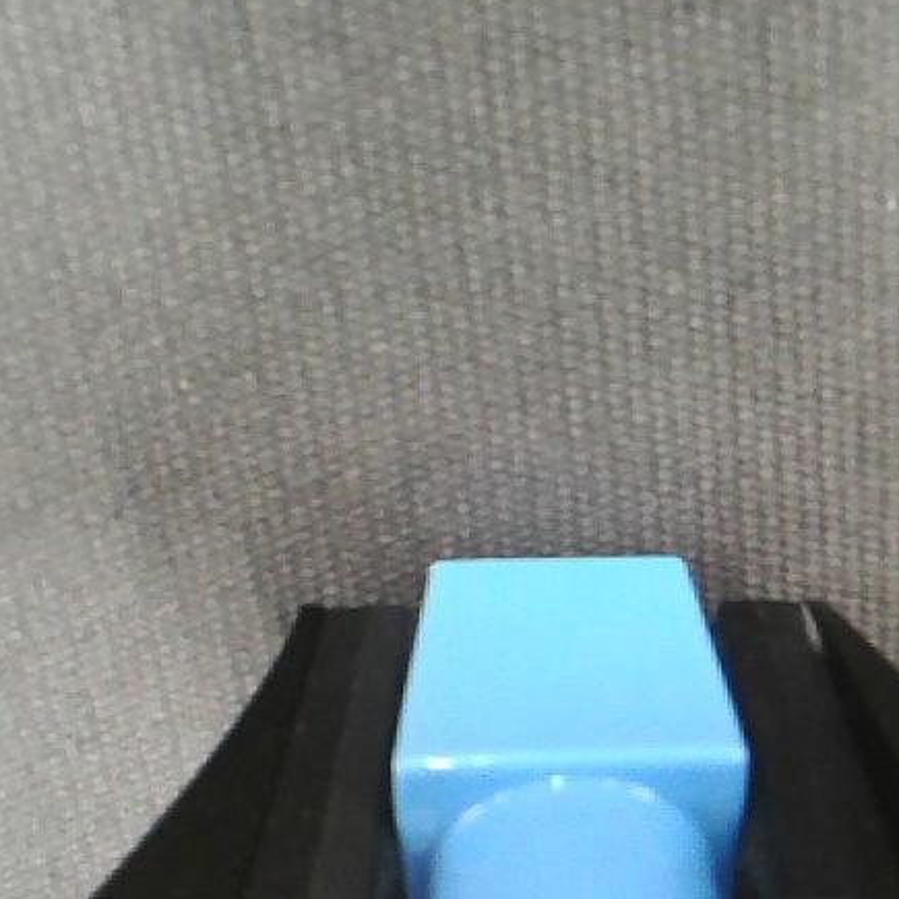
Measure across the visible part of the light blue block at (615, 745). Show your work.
Actual size ~ 2.7 cm
Endpoints: (397, 745), (742, 745)
Size in the image = 742 - 397 = 345 px
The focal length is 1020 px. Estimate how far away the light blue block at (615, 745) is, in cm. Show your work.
Distance = focal length * actual size / size in the image = 1020 * 2.7 / 345 = 8.0 cm
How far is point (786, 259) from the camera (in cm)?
11.0
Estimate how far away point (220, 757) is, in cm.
8.4
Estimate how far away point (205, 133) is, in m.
0.105
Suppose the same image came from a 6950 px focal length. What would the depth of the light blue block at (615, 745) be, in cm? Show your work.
Distance = focal length * actual size / size in the image = 6950 * 2.7 / 345 = 54.4 cm
